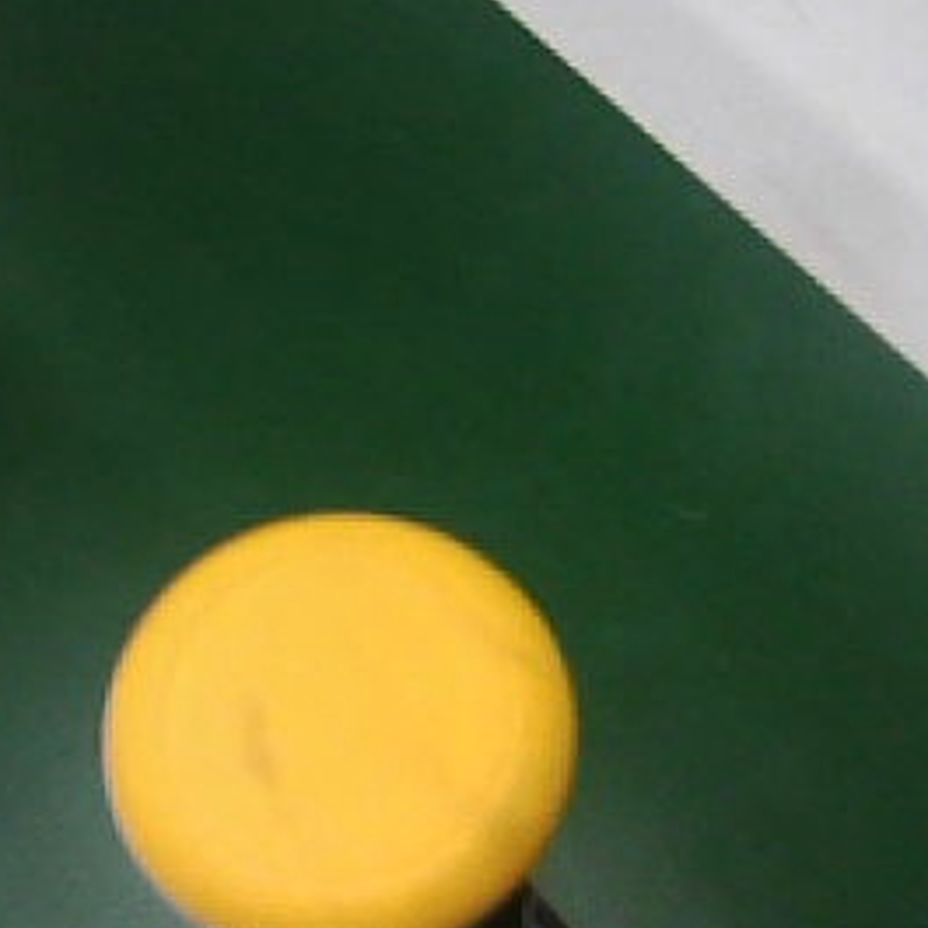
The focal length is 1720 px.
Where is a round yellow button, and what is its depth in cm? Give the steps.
Position in the image: (341, 719)
Opposite edges: (106, 742), (576, 742)
Size in pixels = 576 - 106 = 470 px
Real size: about 3.9 cm
Depth = focal length * real size / size in pixels = 1720 * 3.9 / 470 = 14.3 cm
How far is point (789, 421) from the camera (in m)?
0.229
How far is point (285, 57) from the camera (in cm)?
25.9
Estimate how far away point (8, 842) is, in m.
0.212
